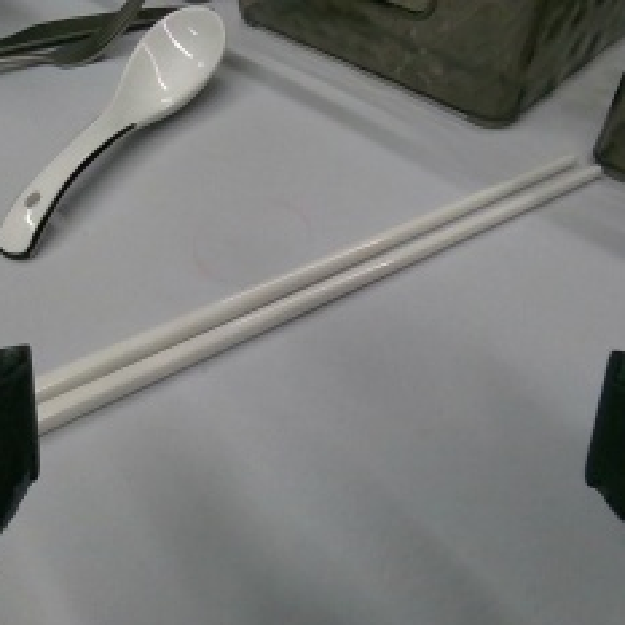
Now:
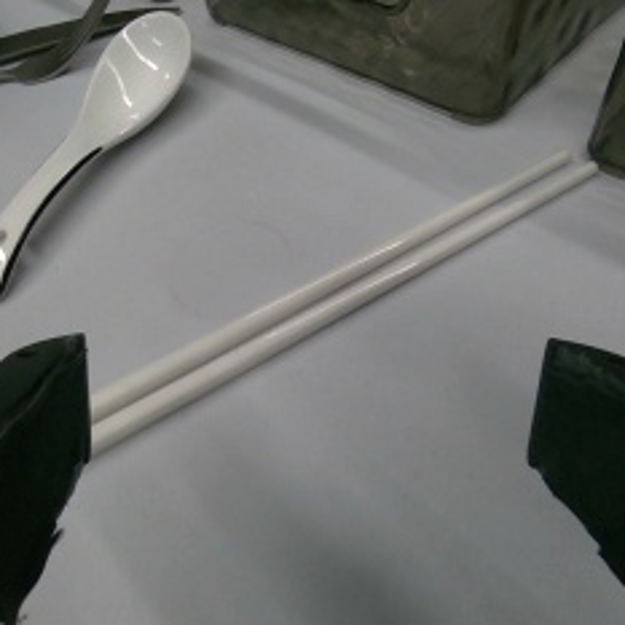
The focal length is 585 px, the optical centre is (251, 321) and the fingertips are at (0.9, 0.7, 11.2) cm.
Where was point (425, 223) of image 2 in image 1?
[437, 211]
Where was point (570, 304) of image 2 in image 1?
[574, 291]
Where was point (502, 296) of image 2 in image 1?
[510, 280]
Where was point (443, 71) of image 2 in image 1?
[462, 77]
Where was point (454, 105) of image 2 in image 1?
[470, 109]
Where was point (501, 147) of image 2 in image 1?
[512, 148]
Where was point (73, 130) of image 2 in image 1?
[108, 108]
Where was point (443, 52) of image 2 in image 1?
[463, 60]
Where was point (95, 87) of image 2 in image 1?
[131, 69]
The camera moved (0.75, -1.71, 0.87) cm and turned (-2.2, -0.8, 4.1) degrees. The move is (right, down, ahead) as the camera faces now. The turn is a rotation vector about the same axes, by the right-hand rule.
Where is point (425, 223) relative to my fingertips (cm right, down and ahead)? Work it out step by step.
Match in image 1: (437, 211)
Lens distortion: small
With the camera's turn undone = (437, 211) rotated by (2.2, 0.8, -4.1) degrees = (438, 173)
Disparity in y = 173 − 223 = -50 px
Pixels from centre = 173 − 321 = -148 px
Depth = (focal length × move down − pixels from centre × move ahead) ÷ disparity = (585 × (-1.71) − (-148) × 0.87) ÷ (-50) = (-1000.35 − (-128.76)) ÷ (-50) = -871.59 ÷ (-50) = 17.4 cm
Right of the camera = (x − centre x) × depth ÷ focal length = (425 − 251) × 17.4 ÷ 585 = 5.2 cm
Down from the camera = (y − centre y) × depth ÷ focal length = (223 − 321) × 17.4 ÷ 585 = -2.9 cm
From the fingertips = (right, down, depth) − fingertips = (5.2, -2.9, 17.4) − (0.9, 0.7, 11.2) = (4.3, -3.6, 6.2) cm
If I closed now, would that point be between the fingertips? no
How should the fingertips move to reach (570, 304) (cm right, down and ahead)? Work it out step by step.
Match in image 1: (574, 291)
Lens distortion: small
With the camera's turn undone = (574, 291) rotated by (2.2, 0.8, -4.1) degrees = (582, 245)
Disparity in y = 245 − 304 = -59 px
Pixels from centre = 245 − 321 = -76 px
Depth = (focal length × move down − pixels from centre × move ahead) ÷ disparity = (585 × (-1.71) − (-76) × 0.87) ÷ (-59) = (-1000.35 − (-66.12)) ÷ (-59) = -934.23 ÷ (-59) = 15.8 cm
Right of the camera = (x − centre x) × depth ÷ focal length = (570 − 251) × 15.8 ÷ 585 = 8.6 cm
Down from the camera = (y − centre y) × depth ÷ focal length = (304 − 321) × 15.8 ÷ 585 = -0.5 cm
From the fingertips = (right, down, depth) − fingertips = (8.6, -0.5, 15.8) − (0.9, 0.7, 11.2) = (7.7, -1.2, 4.6) cm
If I closed now, would that point be between the fingertips? no
